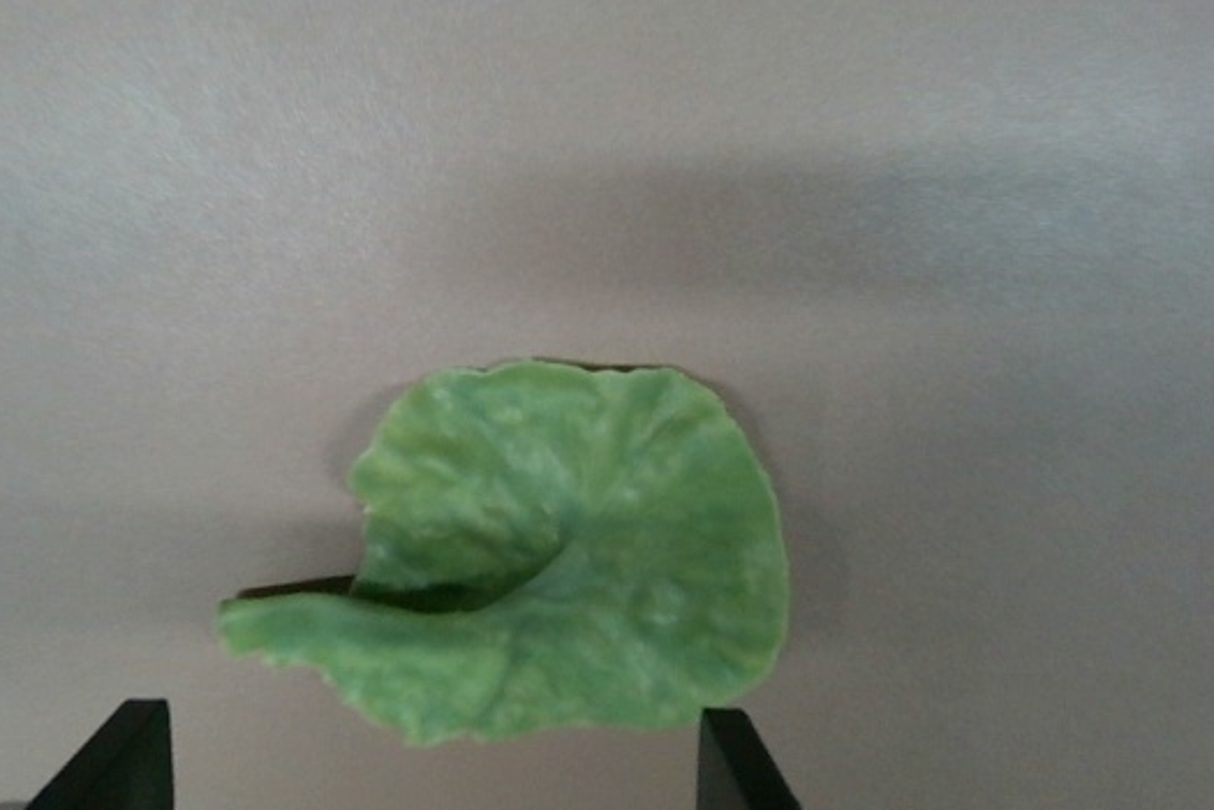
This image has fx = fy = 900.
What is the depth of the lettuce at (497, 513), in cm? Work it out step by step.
Real size ~ 10.0 cm
Edges: (488, 371), (513, 733)
Size in pixels = sqrt((513 - 488)**2 + (733 - 371)**2) = 363 px
Distance = focal length * real size / size in pixels = 900 * 10.0 / 363 = 24.8 cm
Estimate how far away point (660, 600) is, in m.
0.233
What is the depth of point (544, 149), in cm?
21.3
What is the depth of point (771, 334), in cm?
22.1
